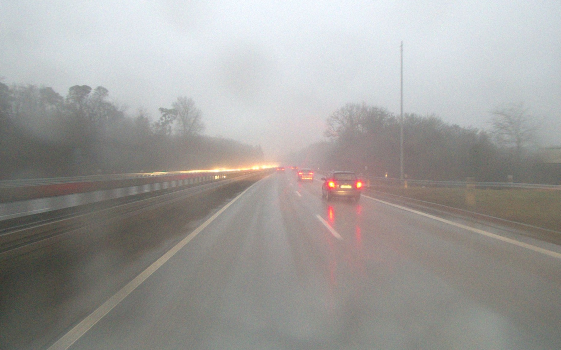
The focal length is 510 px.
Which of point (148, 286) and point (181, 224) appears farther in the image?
point (181, 224)

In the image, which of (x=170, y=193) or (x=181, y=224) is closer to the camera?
(x=181, y=224)

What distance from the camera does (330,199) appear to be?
2361 cm

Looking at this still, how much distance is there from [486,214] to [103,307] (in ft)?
38.5

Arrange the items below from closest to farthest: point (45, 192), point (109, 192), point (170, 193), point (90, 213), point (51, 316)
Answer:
point (51, 316) → point (45, 192) → point (90, 213) → point (109, 192) → point (170, 193)

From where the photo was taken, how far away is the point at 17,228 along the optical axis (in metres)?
7.03

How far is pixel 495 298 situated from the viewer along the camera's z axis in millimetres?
6170

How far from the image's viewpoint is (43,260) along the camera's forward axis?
27.2 ft

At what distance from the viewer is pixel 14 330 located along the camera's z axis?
4.71 metres

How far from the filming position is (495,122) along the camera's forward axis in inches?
559

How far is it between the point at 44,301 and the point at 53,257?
9.75 ft

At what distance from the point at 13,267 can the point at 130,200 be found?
4.32 meters

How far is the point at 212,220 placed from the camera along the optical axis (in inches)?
584

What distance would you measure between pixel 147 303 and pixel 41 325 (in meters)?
1.26

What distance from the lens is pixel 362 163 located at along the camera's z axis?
23351 millimetres

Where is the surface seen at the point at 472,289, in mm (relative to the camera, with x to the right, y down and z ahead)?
(2487, 1416, 6592)

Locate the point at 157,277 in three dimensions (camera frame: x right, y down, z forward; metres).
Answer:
(-1.78, 1.41, 7.34)

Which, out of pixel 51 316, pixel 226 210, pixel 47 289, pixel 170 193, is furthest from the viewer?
pixel 226 210

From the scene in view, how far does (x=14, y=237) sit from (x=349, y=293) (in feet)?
13.4

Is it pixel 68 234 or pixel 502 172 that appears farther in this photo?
pixel 502 172

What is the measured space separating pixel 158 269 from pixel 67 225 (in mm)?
1488

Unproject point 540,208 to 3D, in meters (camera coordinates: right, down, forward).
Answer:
(8.41, 1.03, 16.41)

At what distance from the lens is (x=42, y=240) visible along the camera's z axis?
6.69m
